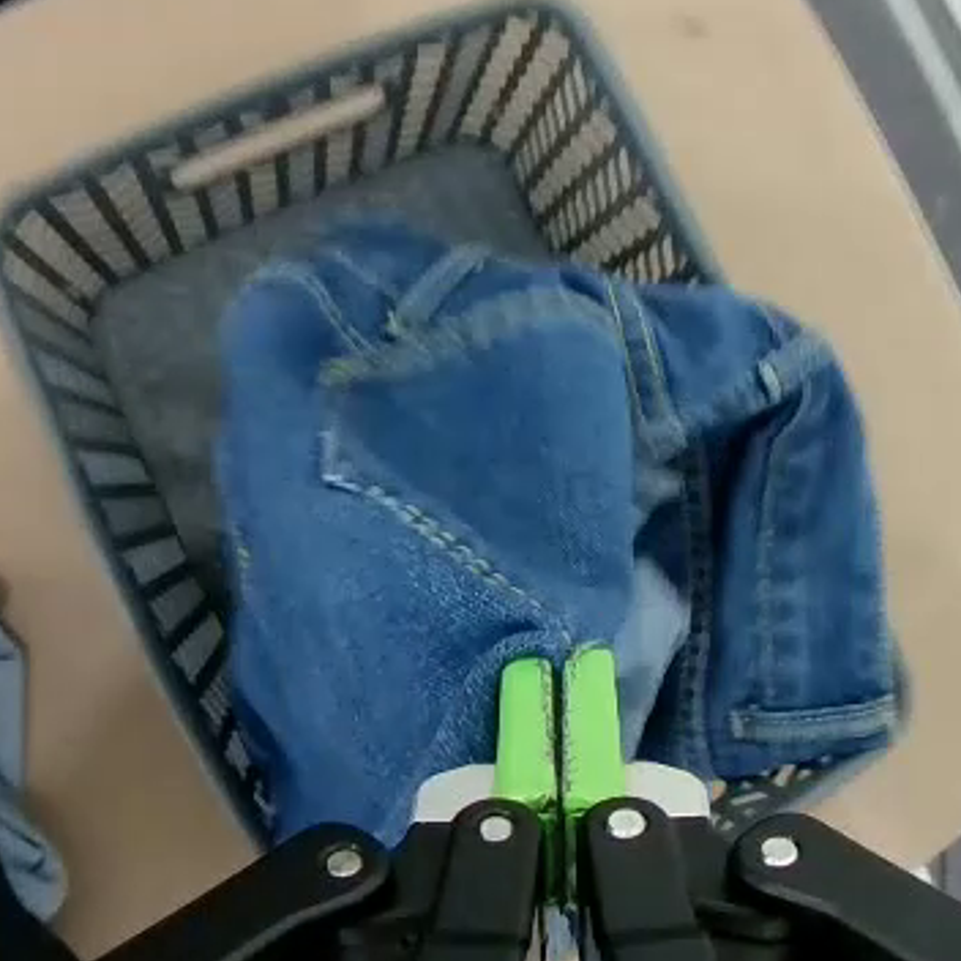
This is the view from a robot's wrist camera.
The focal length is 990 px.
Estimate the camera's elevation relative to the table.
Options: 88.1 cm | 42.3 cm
42.3 cm
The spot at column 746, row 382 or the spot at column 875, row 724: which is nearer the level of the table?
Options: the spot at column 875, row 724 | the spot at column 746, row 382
the spot at column 875, row 724
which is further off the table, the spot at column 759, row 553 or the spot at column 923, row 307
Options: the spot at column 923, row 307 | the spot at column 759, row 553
the spot at column 759, row 553
